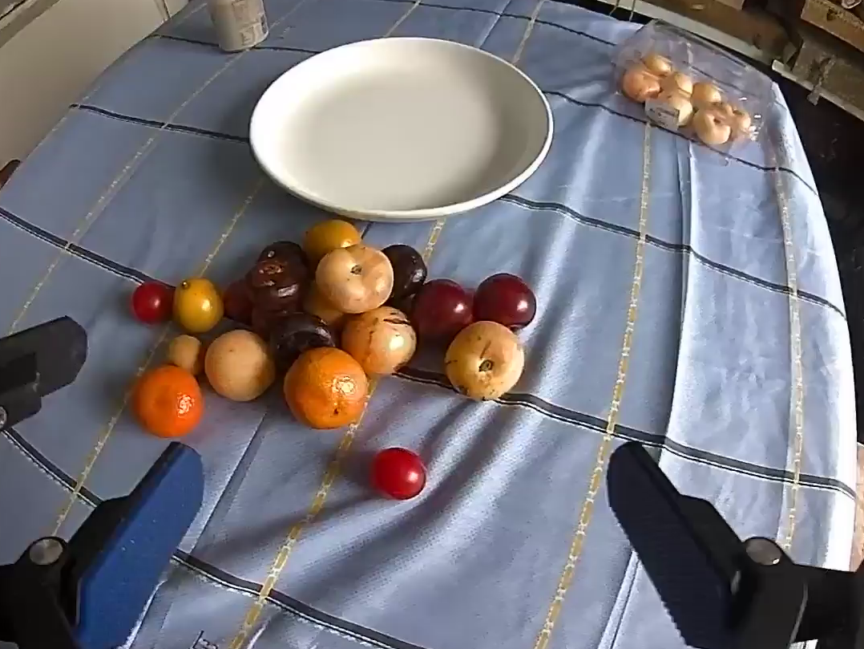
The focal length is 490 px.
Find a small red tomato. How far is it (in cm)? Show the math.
Pixel: (397, 473)
Edge pixels: (369, 473), (426, 473)
Size in the image = 426 - 369 = 57 px
Actual size ≈ 3.2 cm
Distance = focal length · actual size / size in the image = 490 · 3.2 / 57 = 27.5 cm
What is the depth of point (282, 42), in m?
0.523
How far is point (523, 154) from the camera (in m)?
0.373
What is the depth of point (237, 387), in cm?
28.3
